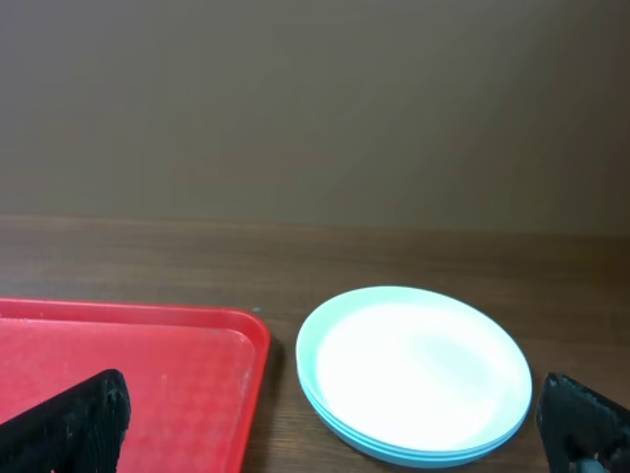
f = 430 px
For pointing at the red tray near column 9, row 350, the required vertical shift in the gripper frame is down.
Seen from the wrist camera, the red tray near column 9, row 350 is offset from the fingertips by 0.28 m left.
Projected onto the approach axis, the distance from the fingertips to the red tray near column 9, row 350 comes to 0.22 m.
